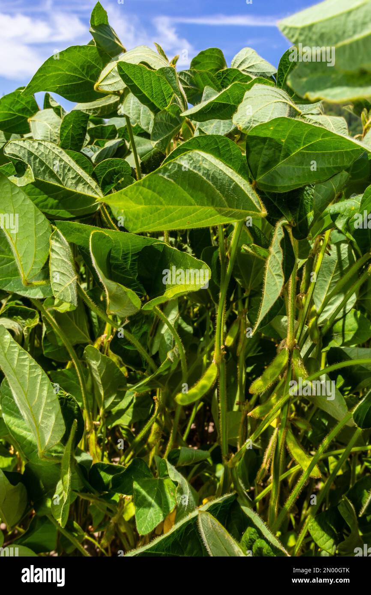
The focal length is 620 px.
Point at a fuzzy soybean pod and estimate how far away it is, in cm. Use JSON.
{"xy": [270, 372], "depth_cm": 49.3}
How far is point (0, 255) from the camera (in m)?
0.520
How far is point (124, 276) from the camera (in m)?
0.500
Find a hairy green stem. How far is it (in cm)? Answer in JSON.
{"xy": [72, 356], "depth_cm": 55.1}
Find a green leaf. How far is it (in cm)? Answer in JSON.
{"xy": [187, 194], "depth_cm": 40.7}
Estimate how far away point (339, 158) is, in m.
0.427
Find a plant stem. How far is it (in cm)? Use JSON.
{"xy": [221, 344], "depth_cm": 50.7}
